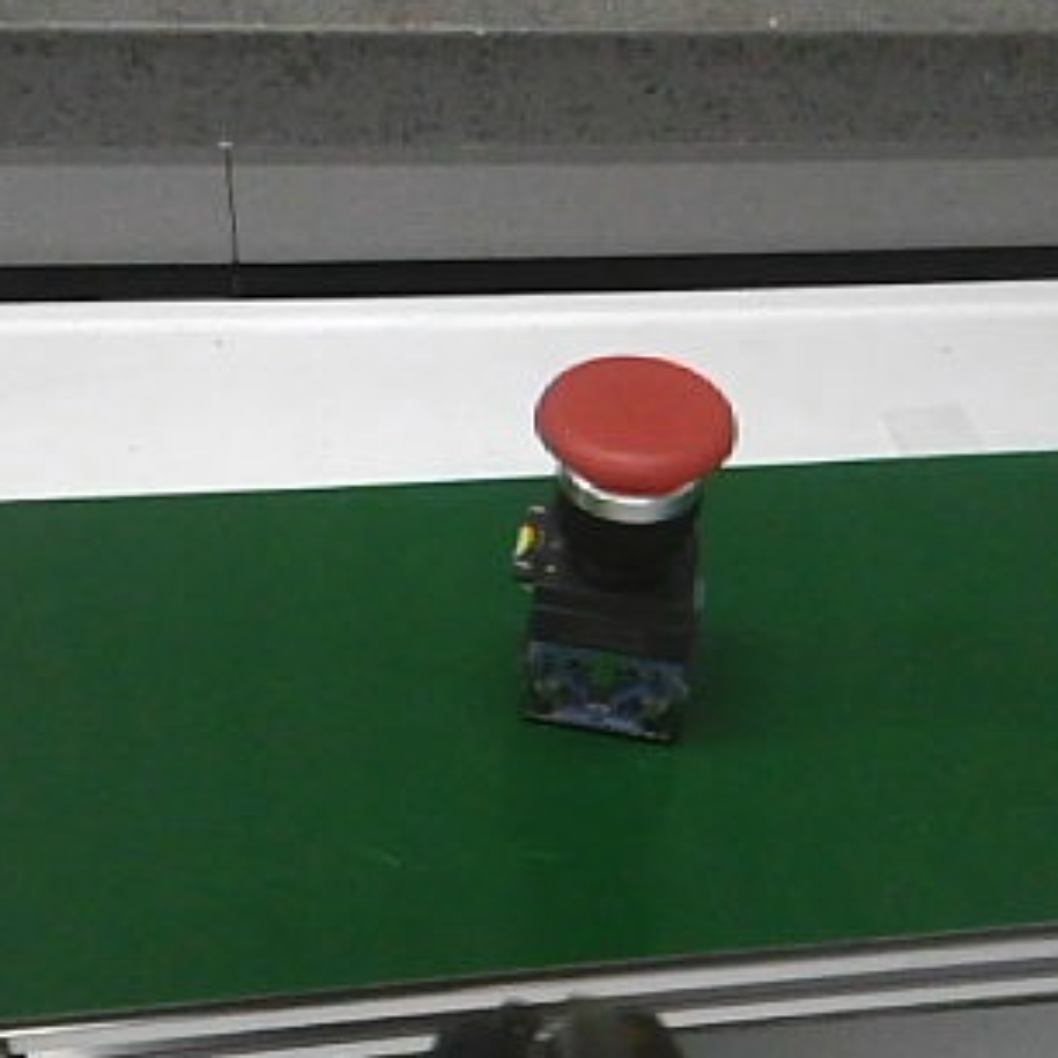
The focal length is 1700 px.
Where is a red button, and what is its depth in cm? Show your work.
Pixel: (640, 424)
Opposite edges: (539, 426), (733, 426)
Apparent size = 733 - 539 = 194 px
True size: about 3.7 cm
Distance = focal length * true size / apparent size = 1700 * 3.7 / 194 = 32.4 cm
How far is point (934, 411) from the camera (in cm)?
58.5
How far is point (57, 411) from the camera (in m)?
0.55
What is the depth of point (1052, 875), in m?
0.35
